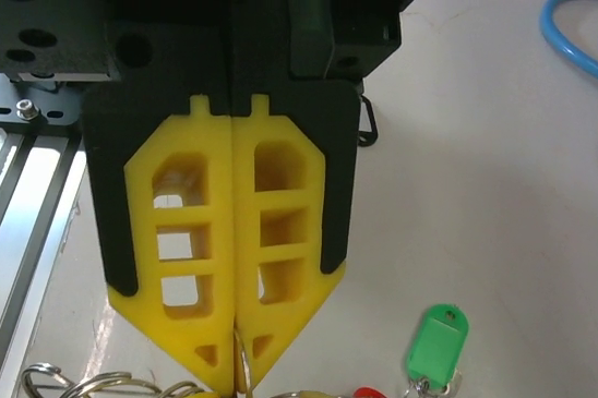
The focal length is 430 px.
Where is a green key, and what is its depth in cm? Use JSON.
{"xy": [442, 334], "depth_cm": 22.0}
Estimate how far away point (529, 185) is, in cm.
27.3
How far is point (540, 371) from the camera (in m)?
0.216
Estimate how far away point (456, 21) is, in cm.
35.3
